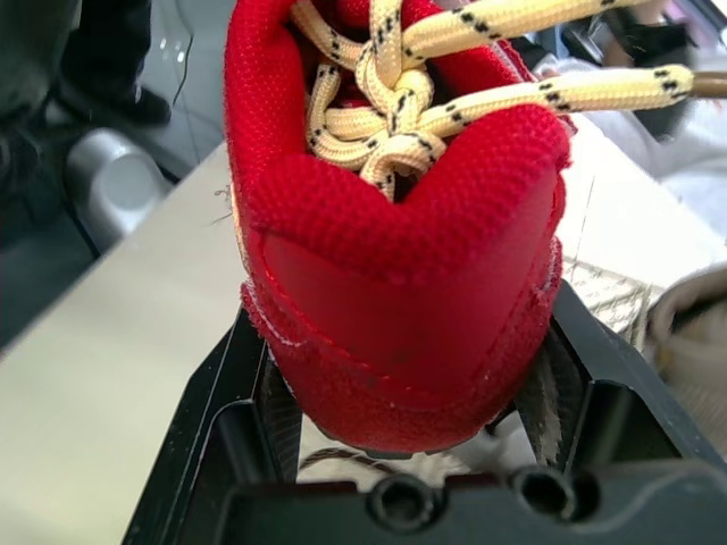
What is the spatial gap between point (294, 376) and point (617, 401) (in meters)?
0.046

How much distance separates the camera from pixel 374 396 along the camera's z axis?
6.1 centimetres

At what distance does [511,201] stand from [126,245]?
0.331 meters

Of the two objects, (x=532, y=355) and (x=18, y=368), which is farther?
(x=18, y=368)

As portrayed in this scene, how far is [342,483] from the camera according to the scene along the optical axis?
56 mm

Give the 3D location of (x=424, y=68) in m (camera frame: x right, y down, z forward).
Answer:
(0.008, -0.028, 0.061)

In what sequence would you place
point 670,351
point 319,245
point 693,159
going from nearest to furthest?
point 319,245 → point 670,351 → point 693,159

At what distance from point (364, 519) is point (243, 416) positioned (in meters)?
0.023

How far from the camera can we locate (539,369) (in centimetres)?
7.4

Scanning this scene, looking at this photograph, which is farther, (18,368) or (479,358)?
(18,368)

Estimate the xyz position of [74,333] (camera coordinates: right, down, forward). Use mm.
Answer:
(-190, 41, 287)

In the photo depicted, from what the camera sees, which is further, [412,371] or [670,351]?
[670,351]

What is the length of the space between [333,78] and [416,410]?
4.9 centimetres

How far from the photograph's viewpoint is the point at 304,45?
0.064 m

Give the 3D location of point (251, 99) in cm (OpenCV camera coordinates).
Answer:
(-1.5, -2.2, 5.7)

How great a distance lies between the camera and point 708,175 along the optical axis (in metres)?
0.842

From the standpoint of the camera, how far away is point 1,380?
10.30 inches

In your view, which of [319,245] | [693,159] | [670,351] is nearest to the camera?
[319,245]

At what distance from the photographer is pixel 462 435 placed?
0.230ft

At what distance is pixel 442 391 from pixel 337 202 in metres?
0.029

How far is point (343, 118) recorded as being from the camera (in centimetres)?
6.3

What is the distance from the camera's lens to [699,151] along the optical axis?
849mm
